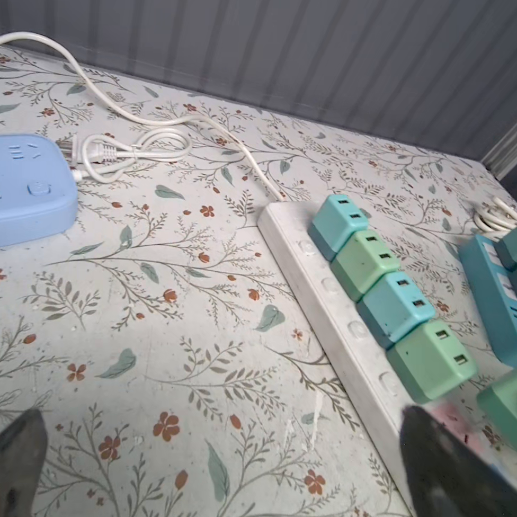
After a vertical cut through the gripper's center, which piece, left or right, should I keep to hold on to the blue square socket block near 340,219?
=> Right
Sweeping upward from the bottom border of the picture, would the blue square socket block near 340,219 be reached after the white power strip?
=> Yes
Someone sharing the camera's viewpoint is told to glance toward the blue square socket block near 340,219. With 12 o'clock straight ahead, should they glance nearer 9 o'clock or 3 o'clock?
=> 3 o'clock
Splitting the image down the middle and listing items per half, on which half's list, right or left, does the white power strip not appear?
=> Left
